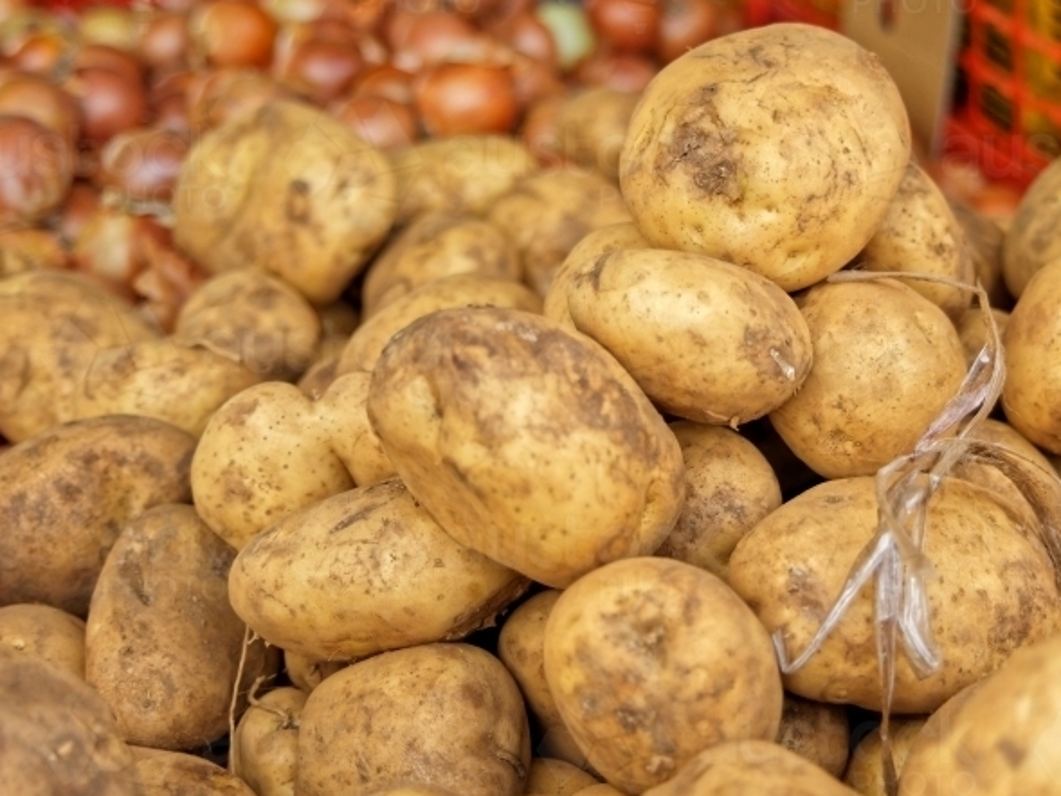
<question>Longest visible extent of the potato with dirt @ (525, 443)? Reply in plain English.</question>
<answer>Around 112 mm long.</answer>
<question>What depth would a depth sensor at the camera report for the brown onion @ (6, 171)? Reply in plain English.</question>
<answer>About 1127 mm.</answer>
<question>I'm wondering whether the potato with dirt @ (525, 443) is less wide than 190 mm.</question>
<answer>yes</answer>
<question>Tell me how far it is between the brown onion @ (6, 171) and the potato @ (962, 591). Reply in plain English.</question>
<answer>They're about 629 mm apart.</answer>
